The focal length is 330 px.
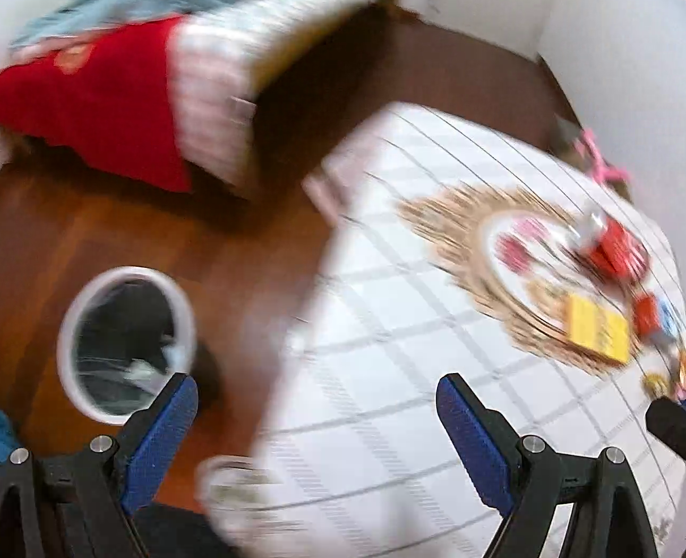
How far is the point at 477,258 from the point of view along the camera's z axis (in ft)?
0.977

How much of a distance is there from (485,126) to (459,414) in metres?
1.357

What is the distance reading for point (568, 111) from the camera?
4.295 feet

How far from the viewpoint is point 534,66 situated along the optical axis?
169.6 cm

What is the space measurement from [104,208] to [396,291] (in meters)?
0.985

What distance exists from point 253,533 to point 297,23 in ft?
2.703

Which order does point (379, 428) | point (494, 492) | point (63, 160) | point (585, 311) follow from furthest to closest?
1. point (63, 160)
2. point (585, 311)
3. point (379, 428)
4. point (494, 492)

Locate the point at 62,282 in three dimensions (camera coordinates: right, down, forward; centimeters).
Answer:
(-80.7, 0.7, 68.5)

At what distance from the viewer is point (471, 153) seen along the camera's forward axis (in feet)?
1.220

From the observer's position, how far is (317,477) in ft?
0.660

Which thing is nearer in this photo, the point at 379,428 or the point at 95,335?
the point at 379,428

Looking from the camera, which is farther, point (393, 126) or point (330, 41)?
point (330, 41)

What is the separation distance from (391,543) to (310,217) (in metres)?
0.756

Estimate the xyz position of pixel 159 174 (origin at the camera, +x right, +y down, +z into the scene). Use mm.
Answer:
(-466, -274, 707)

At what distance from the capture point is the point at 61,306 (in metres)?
0.651

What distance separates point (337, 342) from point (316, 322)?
2.5cm

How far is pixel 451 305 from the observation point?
0.893ft

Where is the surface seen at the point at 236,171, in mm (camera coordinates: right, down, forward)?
(-227, -232, 646)

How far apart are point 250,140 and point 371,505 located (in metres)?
0.678

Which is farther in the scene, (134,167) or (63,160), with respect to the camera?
(63,160)

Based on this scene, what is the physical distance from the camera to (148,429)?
0.072m

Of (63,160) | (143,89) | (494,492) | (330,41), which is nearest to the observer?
(494,492)

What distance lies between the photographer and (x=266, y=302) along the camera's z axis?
71.7 cm
